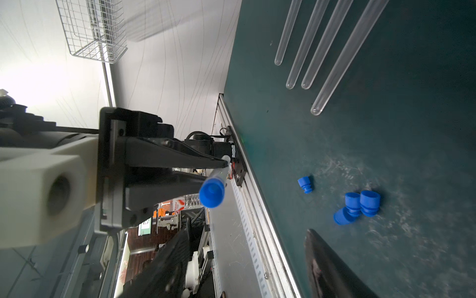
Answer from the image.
From the wrist cam's viewpoint, getting the tool on the test tube at x=346, y=57 means going up.
Counting only the direction the gripper points, the blue stopper at x=212, y=189 is ahead of the jaw tips by 15 mm.
For a straight-on approach to the blue stopper at x=212, y=189, shift the end effector 19 mm to the left and 21 mm up.
The approach depth from the fingertips to the test tube at x=346, y=57 is about 159 mm.
The lateral move that lines the hand up with the test tube at x=346, y=57 is 120 mm to the right.
